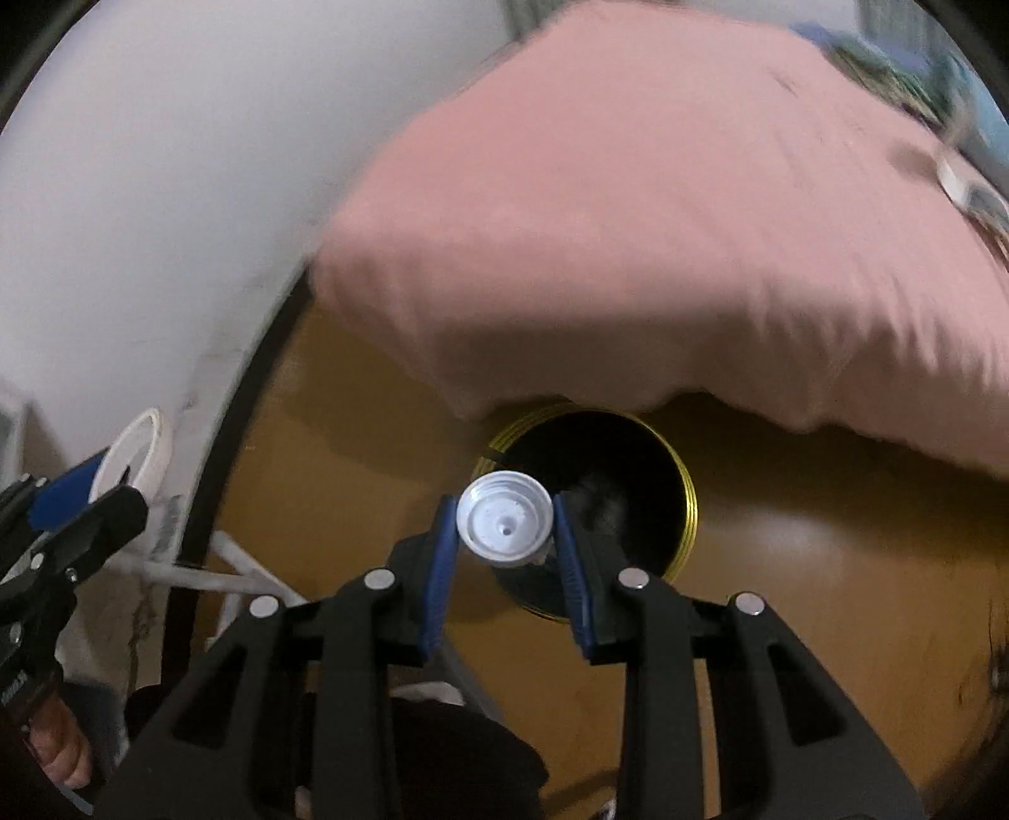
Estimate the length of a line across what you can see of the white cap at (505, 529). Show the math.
Real size ≈ 3.0 cm
Opposite edges: (505, 470), (505, 568)
Size in the image = 568 − 470 = 98 px
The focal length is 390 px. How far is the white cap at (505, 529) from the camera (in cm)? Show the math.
Depth = focal length × real size ÷ size in the image = 390 × 3.0 ÷ 98 = 11.9 cm
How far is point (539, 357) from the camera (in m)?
0.393
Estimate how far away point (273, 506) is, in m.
0.793
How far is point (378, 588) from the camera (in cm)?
7.6
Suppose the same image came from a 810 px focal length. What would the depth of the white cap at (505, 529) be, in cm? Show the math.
Depth = focal length × real size ÷ size in the image = 810 × 3.0 ÷ 98 = 24.8 cm
